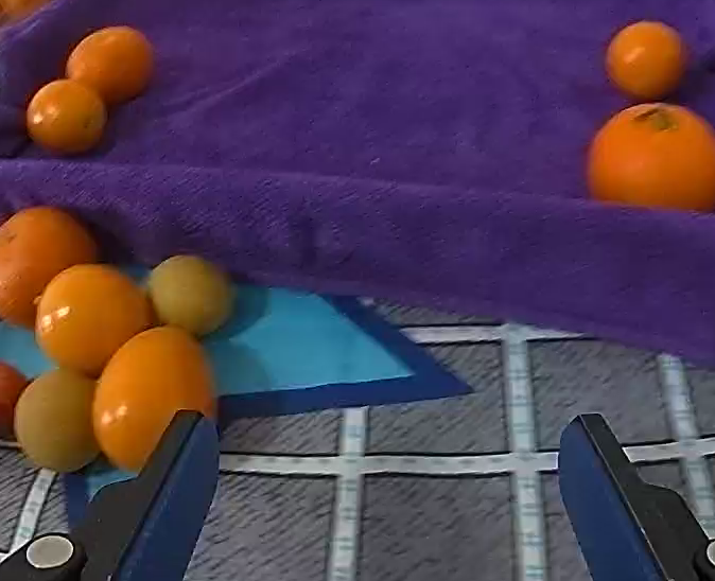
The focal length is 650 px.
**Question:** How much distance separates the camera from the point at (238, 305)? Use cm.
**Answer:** 19.4 centimeters

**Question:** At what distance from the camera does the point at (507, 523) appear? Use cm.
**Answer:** 14.1 centimeters

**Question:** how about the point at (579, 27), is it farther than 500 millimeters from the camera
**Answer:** No

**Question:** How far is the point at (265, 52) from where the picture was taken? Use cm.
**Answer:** 28.5 centimeters

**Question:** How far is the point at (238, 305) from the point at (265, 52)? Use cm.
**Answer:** 14.6 centimeters

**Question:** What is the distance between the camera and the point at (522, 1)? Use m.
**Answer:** 0.288 meters

